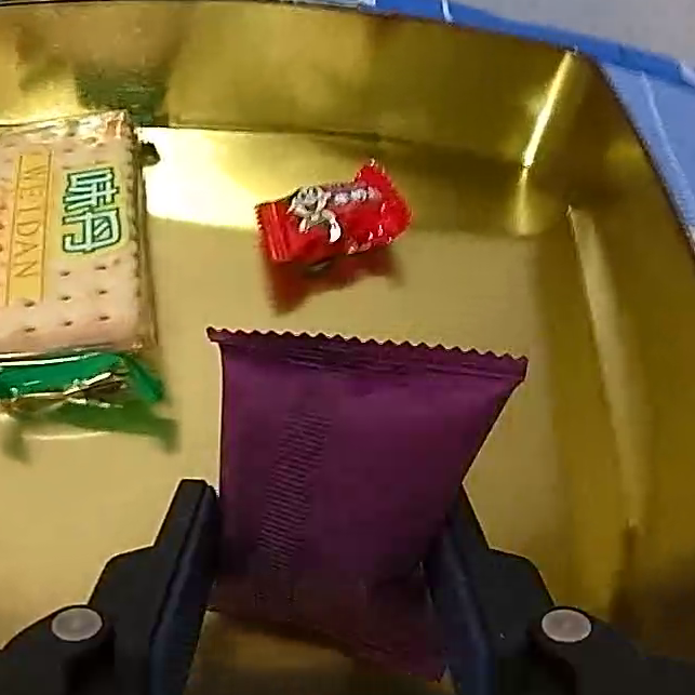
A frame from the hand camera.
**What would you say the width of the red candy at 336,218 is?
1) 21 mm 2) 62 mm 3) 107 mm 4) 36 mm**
1

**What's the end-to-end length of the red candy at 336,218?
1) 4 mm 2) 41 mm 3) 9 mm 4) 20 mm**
2

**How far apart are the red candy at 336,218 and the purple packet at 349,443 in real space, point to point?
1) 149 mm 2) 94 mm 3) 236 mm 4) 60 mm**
2

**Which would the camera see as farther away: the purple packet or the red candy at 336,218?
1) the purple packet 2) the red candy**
2

